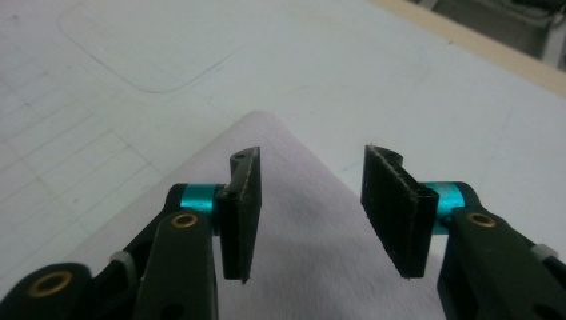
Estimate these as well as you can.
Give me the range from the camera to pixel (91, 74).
21.3 cm

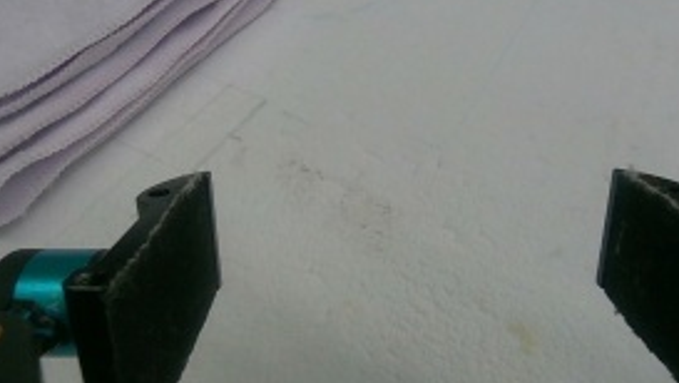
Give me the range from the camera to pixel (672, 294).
8.2 cm

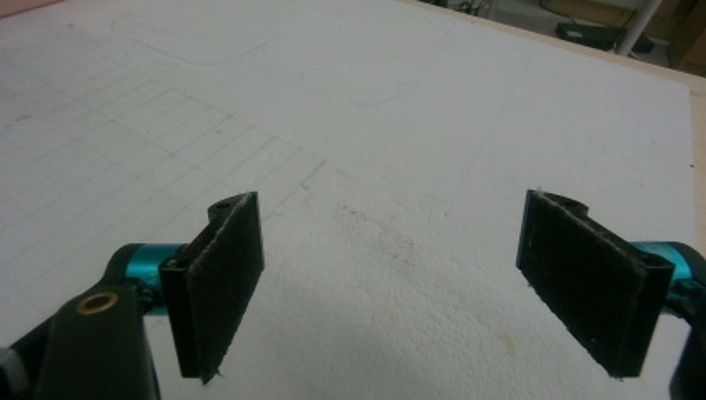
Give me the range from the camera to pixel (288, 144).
22.7 cm

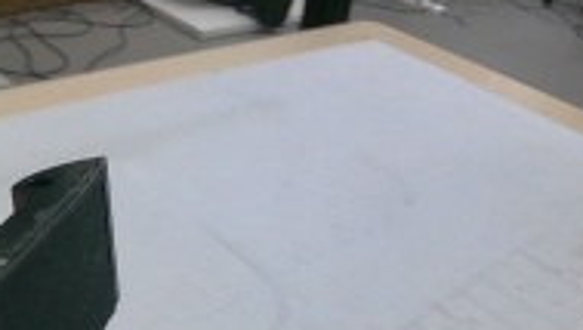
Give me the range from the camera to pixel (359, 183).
40.6 cm

